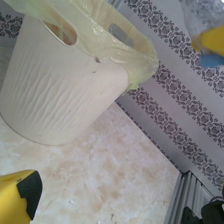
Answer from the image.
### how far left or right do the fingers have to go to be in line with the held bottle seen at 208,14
right: 10.3cm

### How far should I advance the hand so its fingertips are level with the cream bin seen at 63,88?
23.6cm

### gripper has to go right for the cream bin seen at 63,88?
no

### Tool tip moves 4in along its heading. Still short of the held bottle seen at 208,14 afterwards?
yes

